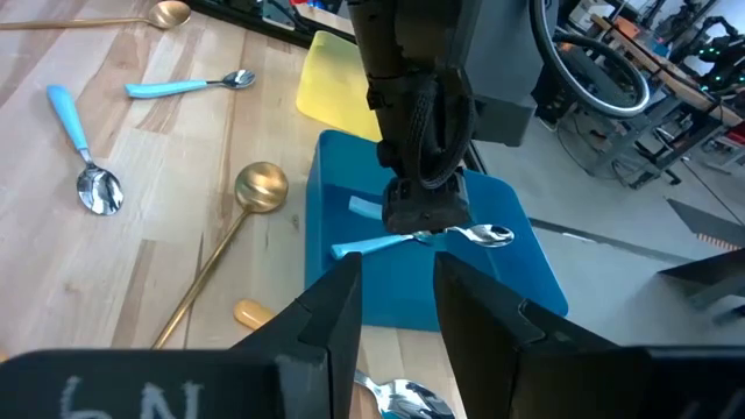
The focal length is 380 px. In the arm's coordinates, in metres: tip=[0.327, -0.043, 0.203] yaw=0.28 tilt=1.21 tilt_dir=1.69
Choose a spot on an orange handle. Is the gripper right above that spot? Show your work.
Orange handle: at (252, 314)
Where the gripper would land: below the image
Gap right in the image ≈ -0.027 m
Gap up in the image ≈ 0.088 m
Image right, in the arm's axes = (cos(yaw), sin(yaw)) = (cos(0.28), sin(0.28)) = (0.961, 0.276)
Image up, in the arm's axes = (-sin(yaw), cos(yaw)) = (-0.276, 0.961)
Move = gap right * image right + gap up * image up = -0.027 * (0.961, 0.276) + 0.088 * (-0.276, 0.961) = (-0.050, 0.077) m
New position = tip + move = (0.327, -0.043) + (-0.050, 0.077) = (0.277, 0.034) m
Length of the move = sqrt((-0.050)^2 + 0.077^2) = 0.092 m
Lined up (within 0.02 m)? 0.092 >= 0.02, so no
